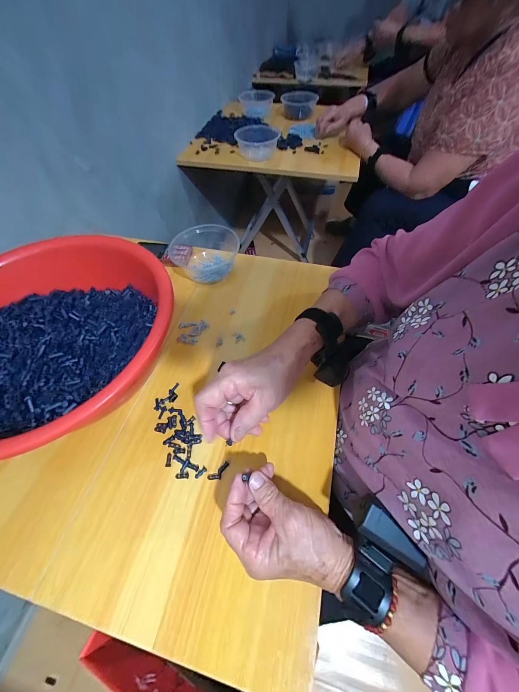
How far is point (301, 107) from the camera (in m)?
0.991
